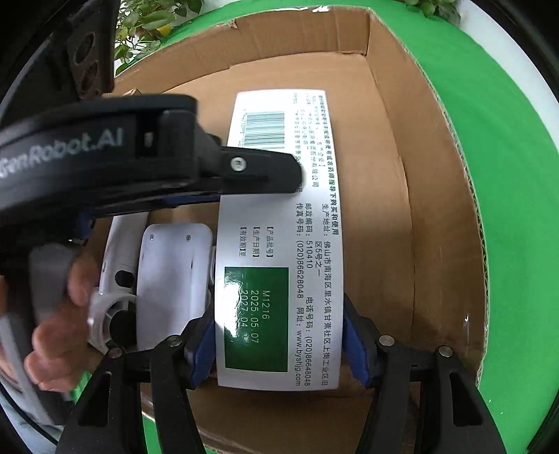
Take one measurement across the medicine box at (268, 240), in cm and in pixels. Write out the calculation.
Actual size: about 5.7 cm
Endpoints: (216, 240), (342, 240)
Size in the image = 342 - 216 = 126 px
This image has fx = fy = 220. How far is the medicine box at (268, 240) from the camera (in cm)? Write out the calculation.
Depth = focal length * actual size / size in the image = 220 * 5.7 / 126 = 10.0 cm
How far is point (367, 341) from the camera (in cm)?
7.1
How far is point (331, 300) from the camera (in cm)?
8.9
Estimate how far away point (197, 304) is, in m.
0.11
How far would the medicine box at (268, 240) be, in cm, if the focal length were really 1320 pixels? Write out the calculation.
Depth = focal length * actual size / size in the image = 1320 * 5.7 / 126 = 59.7 cm
